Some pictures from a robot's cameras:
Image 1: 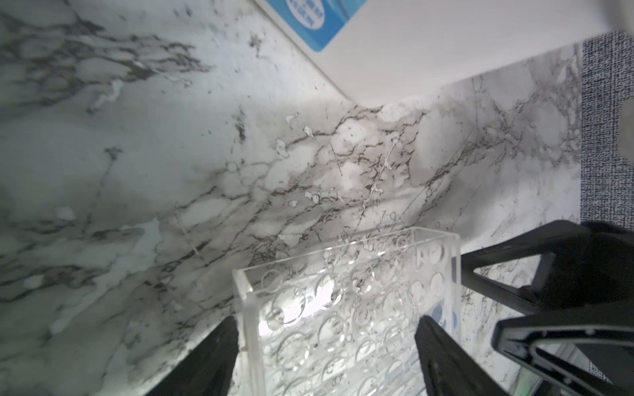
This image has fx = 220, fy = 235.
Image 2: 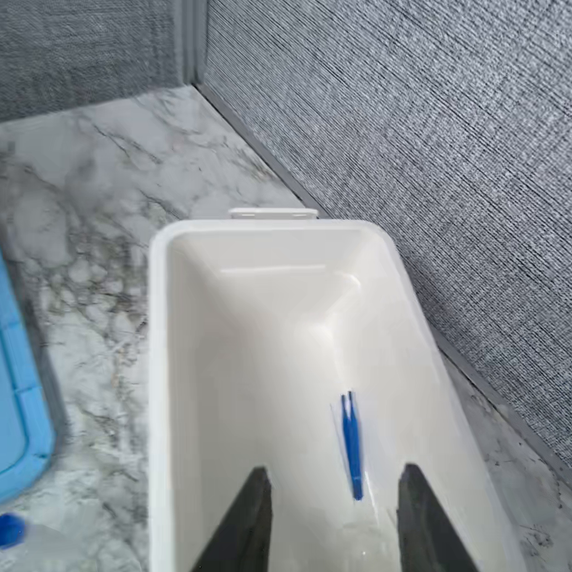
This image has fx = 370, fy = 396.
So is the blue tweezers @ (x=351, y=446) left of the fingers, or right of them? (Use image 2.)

right

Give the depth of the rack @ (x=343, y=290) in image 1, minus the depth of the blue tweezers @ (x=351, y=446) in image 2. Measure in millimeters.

-287 millimeters

